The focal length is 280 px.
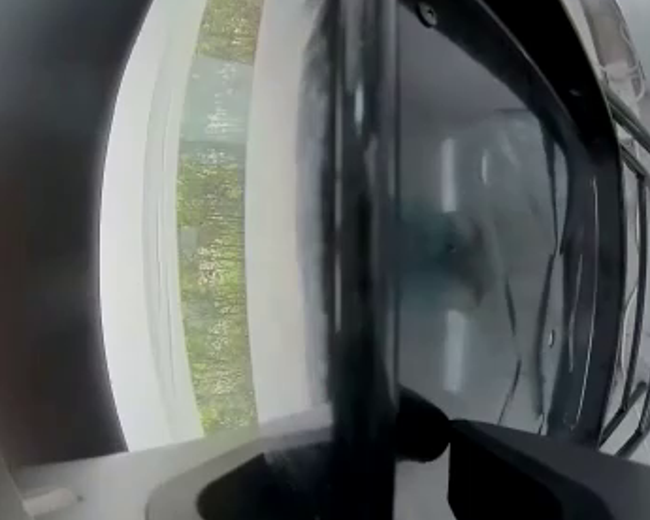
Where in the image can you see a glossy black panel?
(445, 166)

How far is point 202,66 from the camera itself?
0.411 m

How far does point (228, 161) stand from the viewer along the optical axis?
44.5cm

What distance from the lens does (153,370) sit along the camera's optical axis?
373mm

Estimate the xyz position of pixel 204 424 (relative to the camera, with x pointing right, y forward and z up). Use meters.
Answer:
(-0.201, 0.409, -0.254)

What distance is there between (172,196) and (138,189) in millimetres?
47

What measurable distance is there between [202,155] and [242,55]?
194mm

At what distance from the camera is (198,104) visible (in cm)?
41.6

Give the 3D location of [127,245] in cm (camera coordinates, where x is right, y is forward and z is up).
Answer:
(-26.6, 36.3, 2.2)

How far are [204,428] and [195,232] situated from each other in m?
0.301

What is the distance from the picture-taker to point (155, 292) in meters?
0.380

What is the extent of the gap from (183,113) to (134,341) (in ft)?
1.079

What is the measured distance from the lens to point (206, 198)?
0.431 m

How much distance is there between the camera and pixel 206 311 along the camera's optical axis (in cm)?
42.8

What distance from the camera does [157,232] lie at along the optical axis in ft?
1.255
